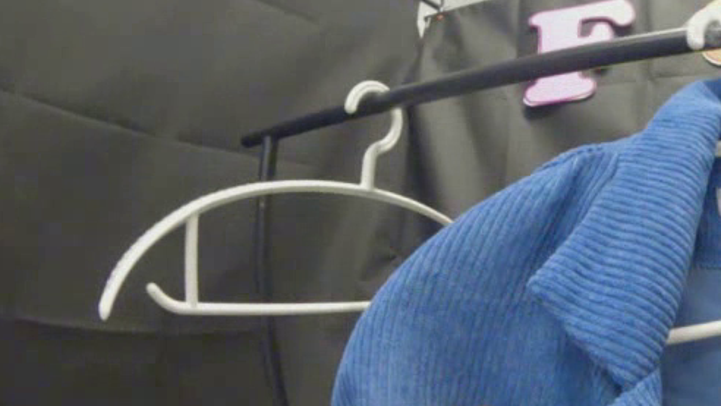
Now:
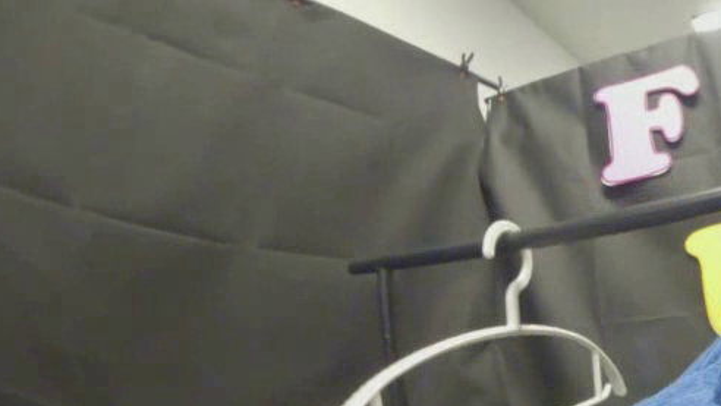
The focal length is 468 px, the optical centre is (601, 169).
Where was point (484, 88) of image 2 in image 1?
[425, 7]
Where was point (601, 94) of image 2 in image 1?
[537, 18]
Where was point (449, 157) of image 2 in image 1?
[377, 67]
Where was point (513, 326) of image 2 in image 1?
[365, 186]
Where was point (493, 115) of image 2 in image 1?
[429, 32]
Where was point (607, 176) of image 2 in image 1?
[529, 96]
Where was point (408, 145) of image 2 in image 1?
[337, 54]
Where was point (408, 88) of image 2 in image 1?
[347, 0]
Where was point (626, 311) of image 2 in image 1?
hidden
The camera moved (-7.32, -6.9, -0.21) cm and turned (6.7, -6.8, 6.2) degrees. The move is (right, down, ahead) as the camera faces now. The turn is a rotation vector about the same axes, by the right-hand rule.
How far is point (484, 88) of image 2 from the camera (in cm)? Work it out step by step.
Same point in image 1: (425, 7)
Lens distortion: too large to triangulate
Depth by eye ≈ 155.9 cm
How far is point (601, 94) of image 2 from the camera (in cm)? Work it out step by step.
Same point in image 1: (537, 18)
Lens distortion: too large to triangulate
Depth by eye ≈ 128.9 cm
